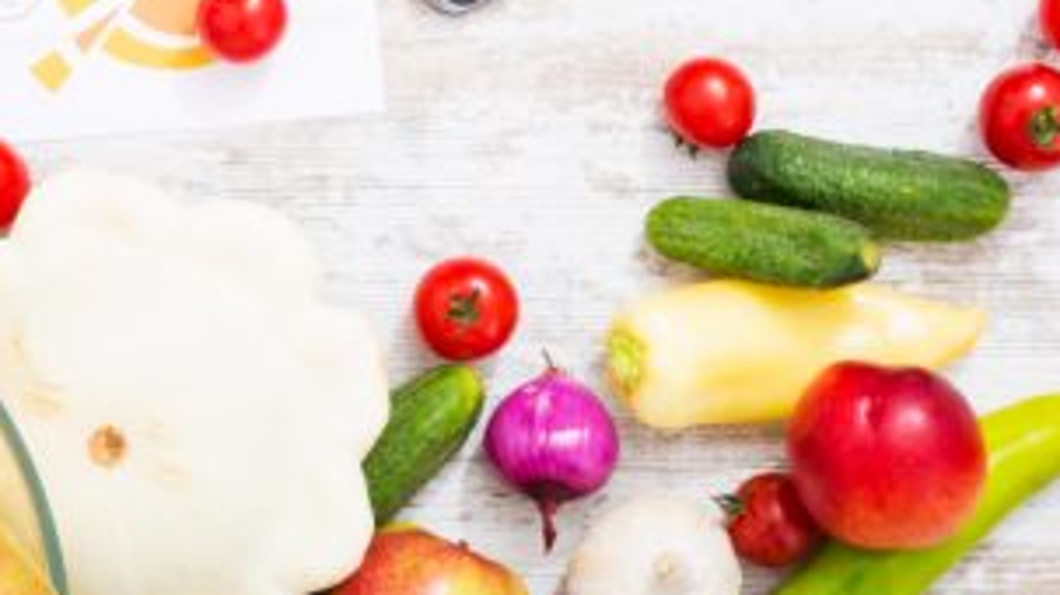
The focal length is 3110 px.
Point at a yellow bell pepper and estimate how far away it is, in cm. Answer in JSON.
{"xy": [767, 344], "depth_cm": 103.8}
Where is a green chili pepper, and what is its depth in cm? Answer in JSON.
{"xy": [890, 582], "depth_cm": 102.5}
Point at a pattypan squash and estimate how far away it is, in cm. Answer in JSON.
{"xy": [162, 425], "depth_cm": 99.5}
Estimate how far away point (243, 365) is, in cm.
101.2
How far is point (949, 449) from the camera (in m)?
0.993
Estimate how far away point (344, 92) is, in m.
1.070
